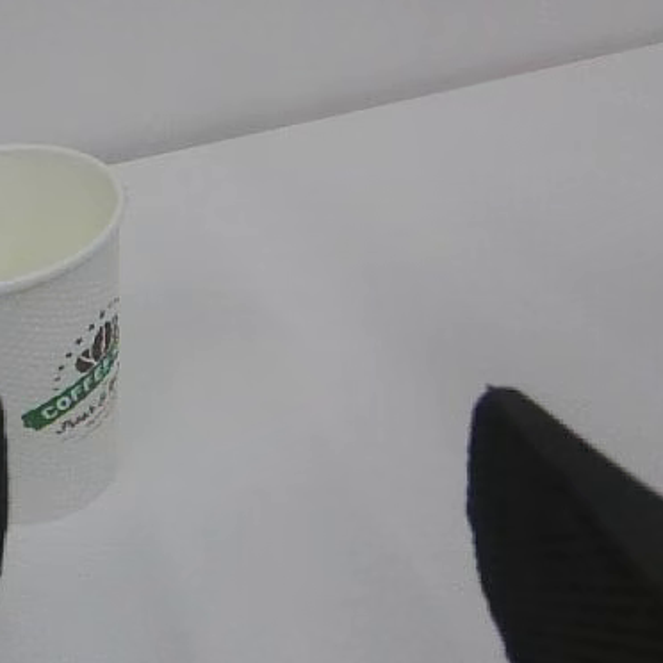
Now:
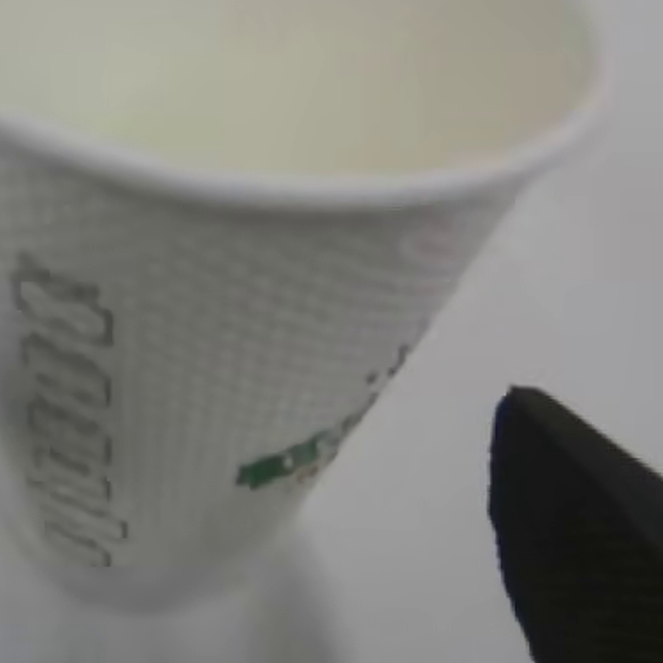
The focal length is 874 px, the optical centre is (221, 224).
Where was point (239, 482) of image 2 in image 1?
[27, 426]
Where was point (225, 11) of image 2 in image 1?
[28, 217]
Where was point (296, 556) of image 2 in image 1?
[115, 489]
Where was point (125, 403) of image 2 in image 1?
out of view
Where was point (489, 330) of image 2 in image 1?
[259, 363]
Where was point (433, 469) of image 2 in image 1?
[203, 440]
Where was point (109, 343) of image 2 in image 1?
out of view
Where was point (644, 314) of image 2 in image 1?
[364, 342]
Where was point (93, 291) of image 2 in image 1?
out of view
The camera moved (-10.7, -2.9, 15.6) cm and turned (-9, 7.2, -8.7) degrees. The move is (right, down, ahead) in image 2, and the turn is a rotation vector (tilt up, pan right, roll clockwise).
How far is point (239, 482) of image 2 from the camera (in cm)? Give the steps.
Same point in image 1: (27, 426)
Lens distortion: small
Corrected for the turn = (27, 426) rotated by (9, -7.2, 8.7) degrees = (-105, 250)
Parallax in x = -105 - 239 = -344 px
Pixels from centre = -105 - 221 = -326 px
Depth = (focal length * move right - pixels from centre * move ahead) / parallax = (874 * (-10.7) - (-326) * 15.6) / (-344) = (-9351.8 - (-5085.6)) / (-344) = -4266.2 / (-344) = 12.4 cm
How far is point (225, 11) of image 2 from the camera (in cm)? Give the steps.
Same point in image 1: (28, 217)
Lens distortion: small
Corrected for the turn = (28, 217) rotated by (9, -7.2, 8.7) degrees = (-81, 36)
Parallax in x = -81 - 225 = -306 px
Pixels from centre = -81 - 221 = -302 px
Depth = (focal length * move right - pixels from centre * move ahead) / parallax = (874 * (-10.7) - (-302) * 15.6) / (-306) = (-9351.8 - (-4711.2)) / (-306) = -4640.6 / (-306) = 15.2 cm
